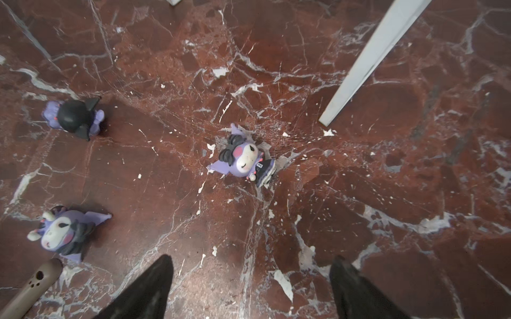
Would turning the camera to the left make the purple toy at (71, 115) drift toward the edge of the frame?
Answer:
No
Which direction, left or right in the image, do you nudge the purple figurine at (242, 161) to move it farther from the purple toy?
Answer:
Right
